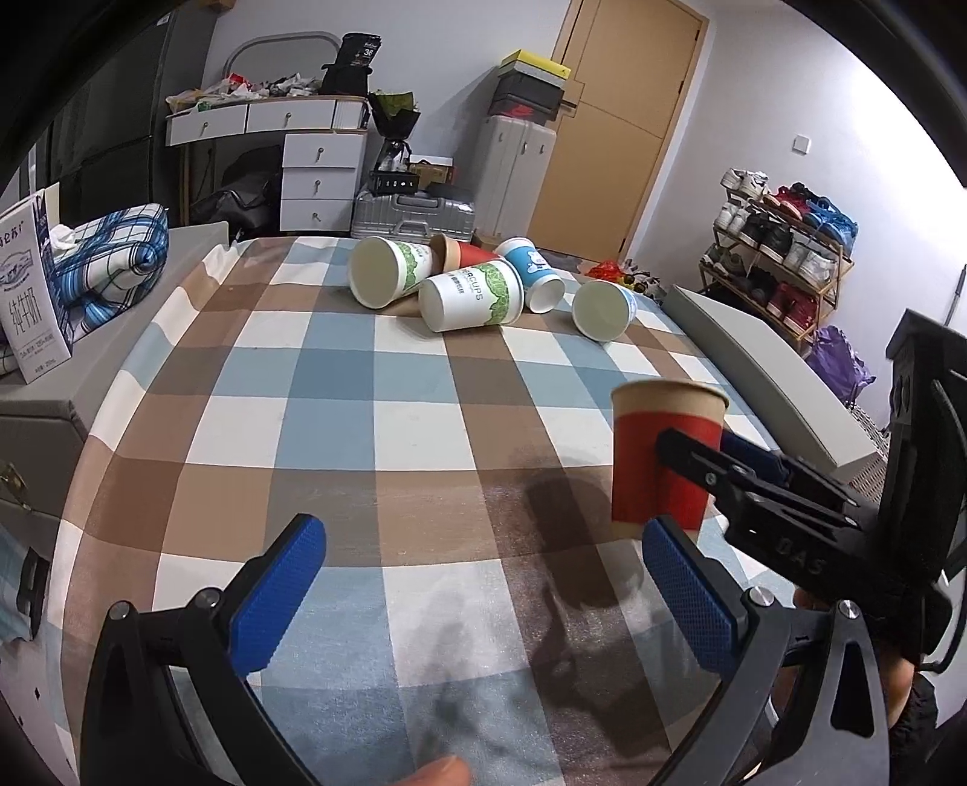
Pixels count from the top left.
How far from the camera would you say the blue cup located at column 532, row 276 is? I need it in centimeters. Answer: Approx. 40.3 centimeters
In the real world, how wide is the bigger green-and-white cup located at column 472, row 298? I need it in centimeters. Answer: Approx. 5.8 centimeters
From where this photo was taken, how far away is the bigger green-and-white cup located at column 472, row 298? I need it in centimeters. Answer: Approx. 32.1 centimeters
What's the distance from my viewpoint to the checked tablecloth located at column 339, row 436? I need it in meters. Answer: Approx. 0.226 meters
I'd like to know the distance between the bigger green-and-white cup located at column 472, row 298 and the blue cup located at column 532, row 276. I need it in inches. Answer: Approx. 4.7 inches
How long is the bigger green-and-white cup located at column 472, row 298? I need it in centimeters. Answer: Approx. 9.9 centimeters
